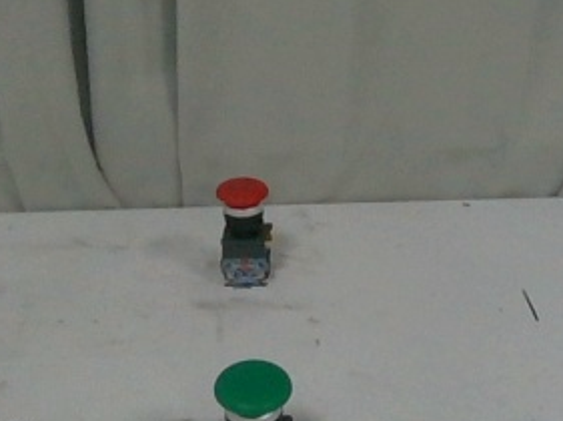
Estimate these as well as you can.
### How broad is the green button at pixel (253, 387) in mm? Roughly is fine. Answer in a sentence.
A grasp on the green button at pixel (253, 387) requires a jaw opening of about 37 mm.

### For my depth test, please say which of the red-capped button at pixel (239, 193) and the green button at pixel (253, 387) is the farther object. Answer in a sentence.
Of the pair the red-capped button at pixel (239, 193) and the green button at pixel (253, 387), the one farther out is the red-capped button.

